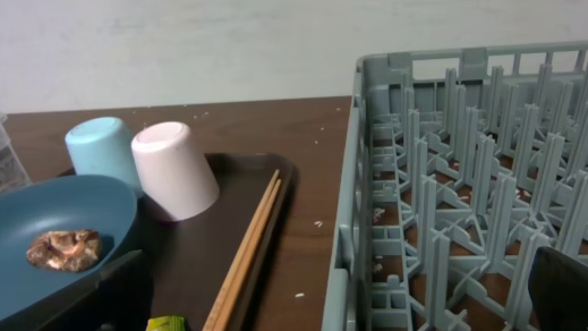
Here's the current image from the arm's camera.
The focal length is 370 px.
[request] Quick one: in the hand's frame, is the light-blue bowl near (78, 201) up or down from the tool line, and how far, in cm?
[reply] In the tool frame, the vertical correction needed to align with the light-blue bowl near (78, 201) is 13.2 cm down.
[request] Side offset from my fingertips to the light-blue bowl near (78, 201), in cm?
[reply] My estimate is 26.9 cm to the left.
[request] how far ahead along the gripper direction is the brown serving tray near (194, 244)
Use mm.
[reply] About 202 mm, forward only.
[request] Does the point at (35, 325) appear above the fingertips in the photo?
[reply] No.
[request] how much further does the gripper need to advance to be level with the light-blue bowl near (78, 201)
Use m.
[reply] 0.239 m or so.
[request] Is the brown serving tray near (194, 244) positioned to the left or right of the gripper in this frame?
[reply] Left!
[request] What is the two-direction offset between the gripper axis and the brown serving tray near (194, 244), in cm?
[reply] Shift 14.1 cm to the left and 15.5 cm down.
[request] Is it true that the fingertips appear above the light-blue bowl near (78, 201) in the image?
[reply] No.
